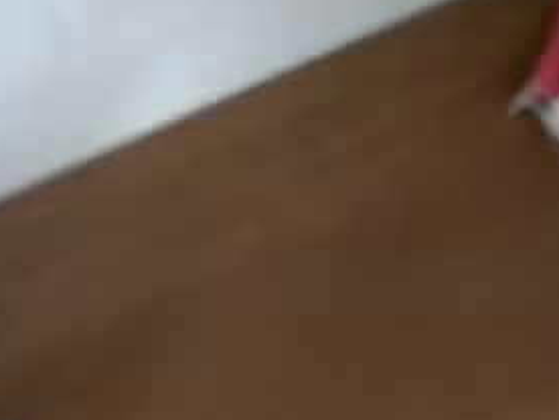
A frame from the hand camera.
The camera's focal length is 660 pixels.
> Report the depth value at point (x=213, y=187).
20.6 in
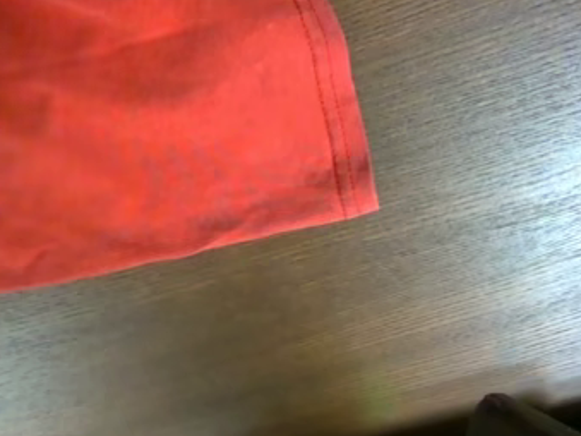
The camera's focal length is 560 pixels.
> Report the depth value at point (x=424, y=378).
12.3 in
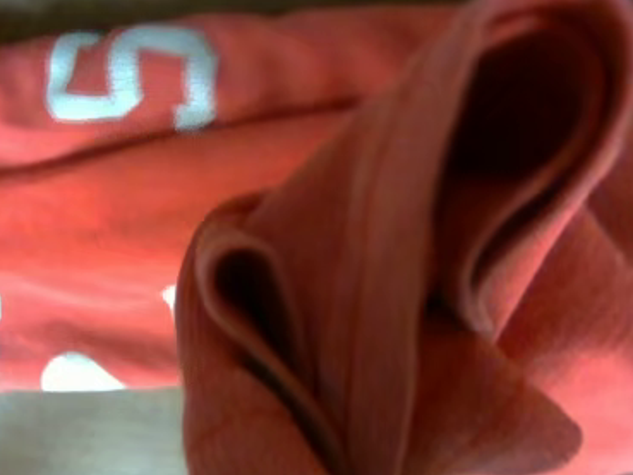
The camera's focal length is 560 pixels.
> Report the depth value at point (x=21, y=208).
6.8 in
